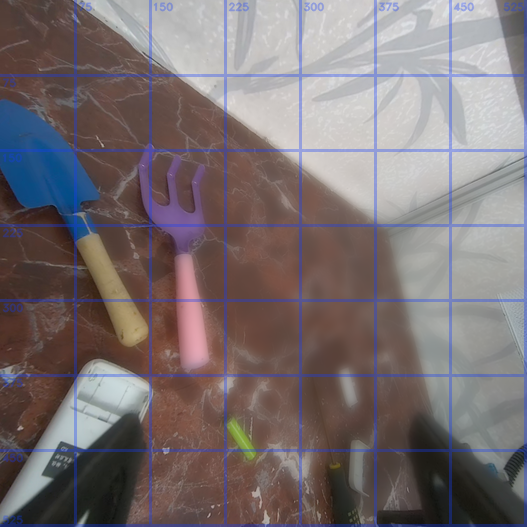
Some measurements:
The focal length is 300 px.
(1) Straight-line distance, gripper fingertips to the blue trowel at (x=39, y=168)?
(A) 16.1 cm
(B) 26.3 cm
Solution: (B) 26.3 cm
